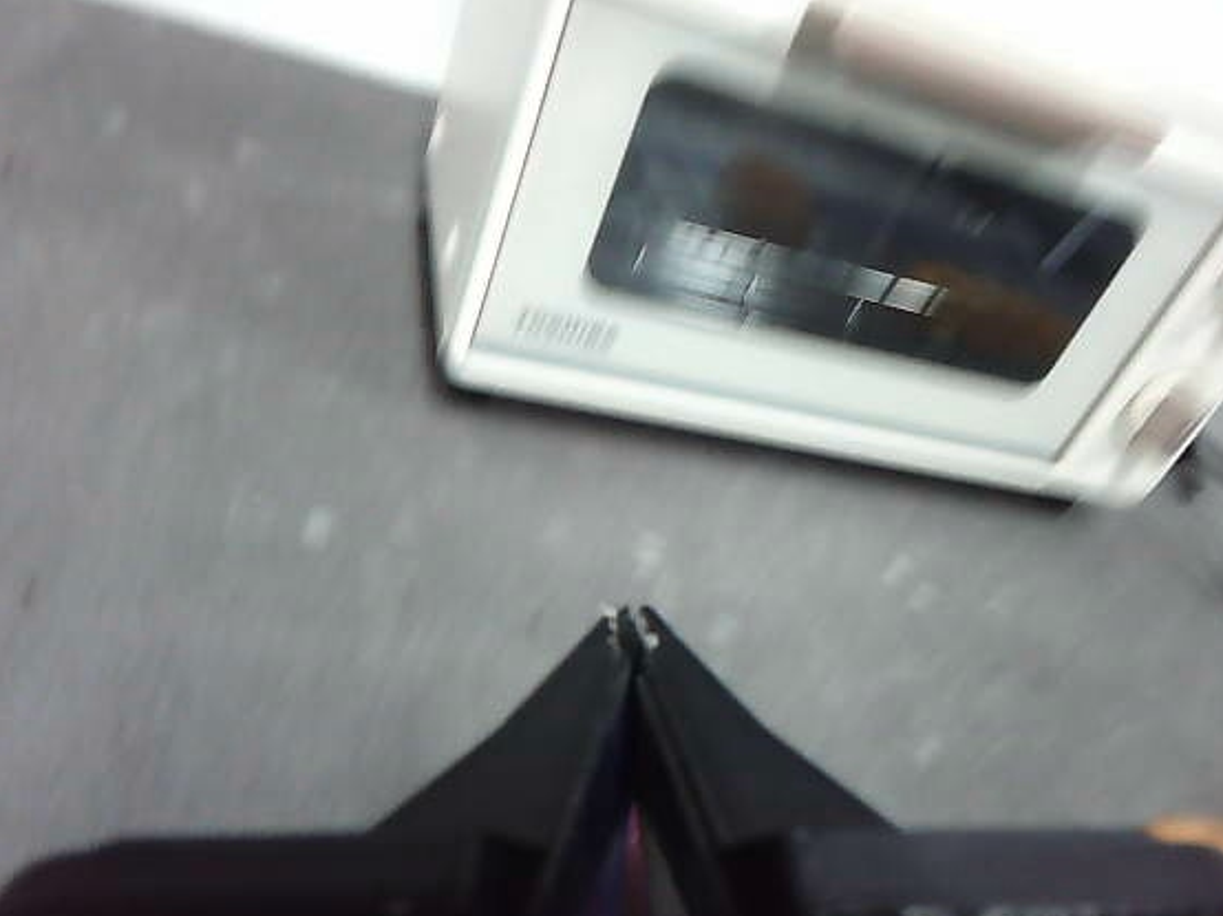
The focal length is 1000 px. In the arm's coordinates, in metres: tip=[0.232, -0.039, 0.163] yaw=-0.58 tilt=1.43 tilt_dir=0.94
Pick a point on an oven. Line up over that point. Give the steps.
Oven: at (857, 241)
Where the gripper would land: below the picture
Offset right in the picture ≈ 0.094 m
Offset up in the picture ≈ 0.282 m
Picture right, in the arm's axes = (cos(yaw), sin(yaw)) = (cos(-0.58), sin(-0.58)) = (0.836, -0.548)
Picture up, in the arm's axes = (-sin(yaw), cos(yaw)) = (0.548, 0.836)
Move = offset right · picture right + offset up · picture up = 0.094 · (0.836, -0.548) + 0.282 · (0.548, 0.836) = (0.233, 0.184) m
New position = tip + move = (0.232, -0.039) + (0.233, 0.184) = (0.465, 0.145) m
Distance to move = √(0.233² + 0.184²) = 0.297 m
Lined up already (within 0.02 m)? 0.297 ≥ 0.02, so no
